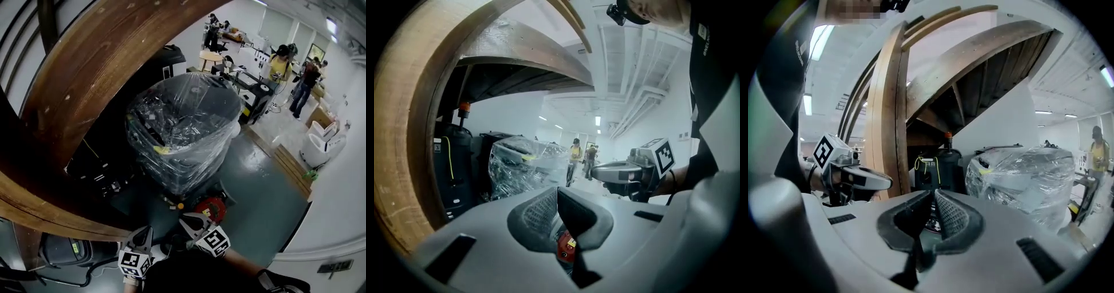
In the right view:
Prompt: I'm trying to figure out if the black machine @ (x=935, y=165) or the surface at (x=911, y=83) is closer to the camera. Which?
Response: The surface at (x=911, y=83).

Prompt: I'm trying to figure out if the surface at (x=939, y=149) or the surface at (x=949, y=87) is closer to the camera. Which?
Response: The surface at (x=949, y=87).

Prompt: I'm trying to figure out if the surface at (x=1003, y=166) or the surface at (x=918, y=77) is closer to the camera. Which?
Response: The surface at (x=1003, y=166).

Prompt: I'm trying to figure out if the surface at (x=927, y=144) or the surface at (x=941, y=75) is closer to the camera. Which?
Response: The surface at (x=941, y=75).

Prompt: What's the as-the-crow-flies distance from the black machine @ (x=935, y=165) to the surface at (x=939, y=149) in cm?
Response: 25.8 cm.

